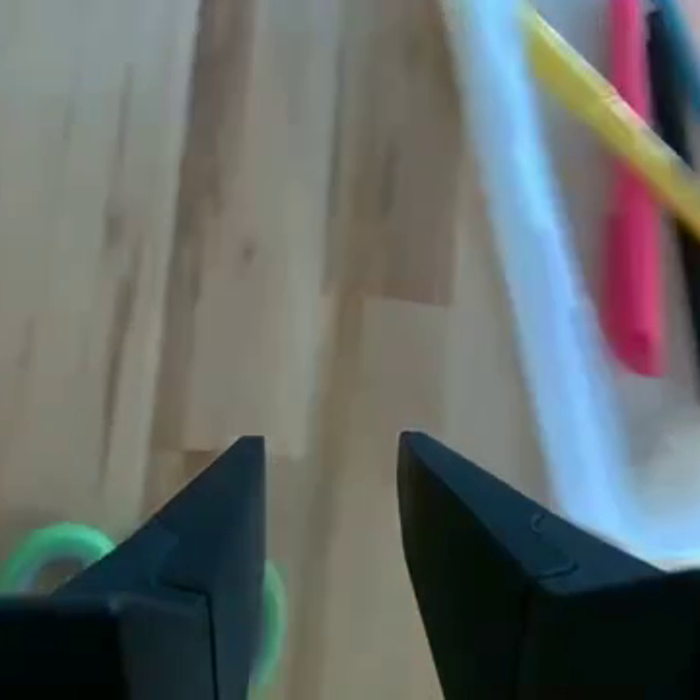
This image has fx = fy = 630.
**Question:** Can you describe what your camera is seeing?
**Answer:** My open dark gripper is above a wooden surface, with a rounded green object at the lower left and a white-edged container holding pink, yellow and black pen-like items on the right.

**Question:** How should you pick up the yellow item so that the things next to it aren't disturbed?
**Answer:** Grip it gently and lift straight up

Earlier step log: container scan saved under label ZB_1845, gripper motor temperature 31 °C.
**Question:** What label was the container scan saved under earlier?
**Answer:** ZB_1845

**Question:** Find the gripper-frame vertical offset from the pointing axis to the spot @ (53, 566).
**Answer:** down 1.8 inches

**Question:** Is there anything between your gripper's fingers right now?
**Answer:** No, the fingers are open with nothing between them.

